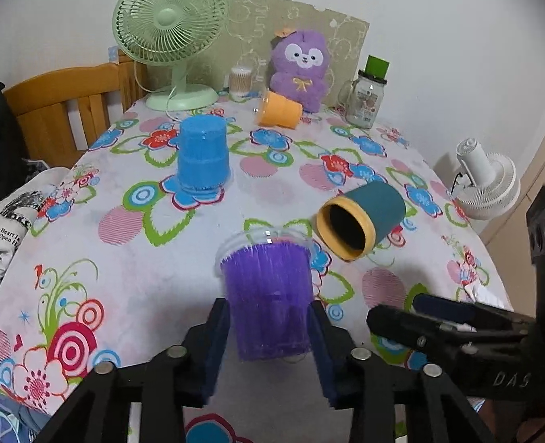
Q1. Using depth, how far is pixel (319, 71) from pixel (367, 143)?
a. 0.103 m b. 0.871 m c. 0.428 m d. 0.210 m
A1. d

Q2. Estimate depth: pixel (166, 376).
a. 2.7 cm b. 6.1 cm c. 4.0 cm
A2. b

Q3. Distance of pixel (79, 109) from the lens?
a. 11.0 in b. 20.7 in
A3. b

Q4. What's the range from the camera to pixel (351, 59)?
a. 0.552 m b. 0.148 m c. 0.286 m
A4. a

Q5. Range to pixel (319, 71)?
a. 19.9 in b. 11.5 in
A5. a

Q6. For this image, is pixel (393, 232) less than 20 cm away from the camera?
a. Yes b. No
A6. b

